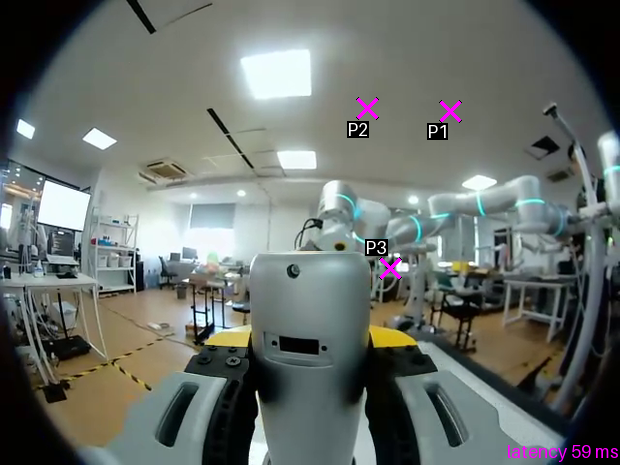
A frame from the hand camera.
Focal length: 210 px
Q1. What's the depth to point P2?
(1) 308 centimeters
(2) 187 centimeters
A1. (2)

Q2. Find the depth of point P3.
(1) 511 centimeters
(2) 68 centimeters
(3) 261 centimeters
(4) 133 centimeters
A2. (1)

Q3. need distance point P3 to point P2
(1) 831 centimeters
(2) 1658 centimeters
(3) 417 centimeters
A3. (3)

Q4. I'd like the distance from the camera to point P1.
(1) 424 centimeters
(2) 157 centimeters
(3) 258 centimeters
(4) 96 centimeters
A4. (2)

